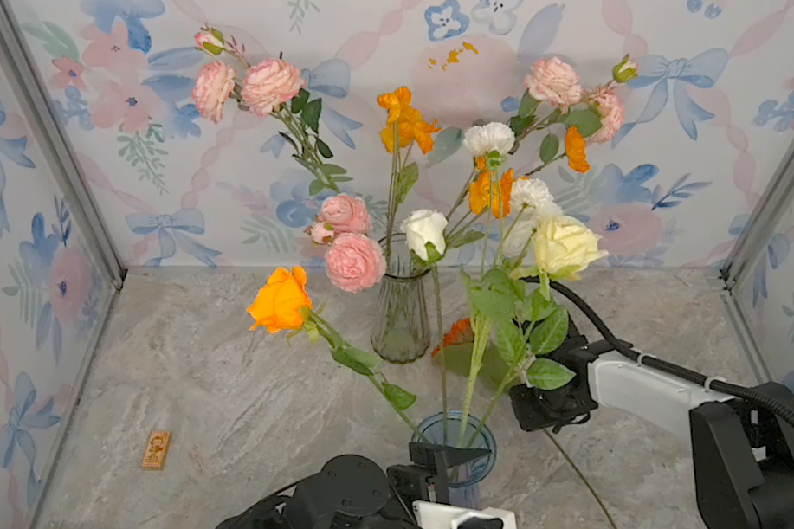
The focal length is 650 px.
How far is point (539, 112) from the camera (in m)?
0.868
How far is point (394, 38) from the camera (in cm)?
93.4
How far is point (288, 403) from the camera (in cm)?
104.8
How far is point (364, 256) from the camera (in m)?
0.777
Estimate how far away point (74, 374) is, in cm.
114.4
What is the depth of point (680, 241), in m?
1.216
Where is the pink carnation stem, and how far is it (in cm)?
(355, 261), 77.6 cm
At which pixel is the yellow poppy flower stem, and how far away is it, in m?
(403, 128), 0.863 m
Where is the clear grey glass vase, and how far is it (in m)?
(400, 321), 1.027 m
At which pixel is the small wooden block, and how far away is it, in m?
(158, 443), 0.987 m
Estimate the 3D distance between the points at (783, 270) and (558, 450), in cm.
53.9
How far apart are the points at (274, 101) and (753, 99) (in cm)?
74.7
